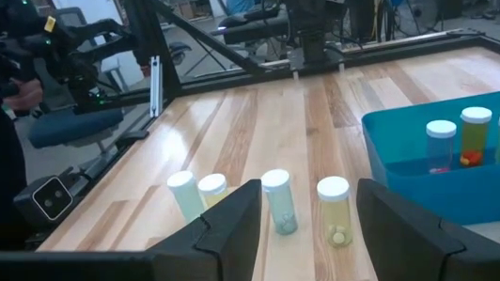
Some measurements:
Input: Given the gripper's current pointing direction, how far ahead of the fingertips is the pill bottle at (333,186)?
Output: 12.8 centimeters.
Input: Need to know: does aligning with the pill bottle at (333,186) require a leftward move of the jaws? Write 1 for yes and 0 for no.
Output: 0
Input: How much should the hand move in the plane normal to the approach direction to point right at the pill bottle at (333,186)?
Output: 3.2 centimeters right, 7.0 centimeters down.
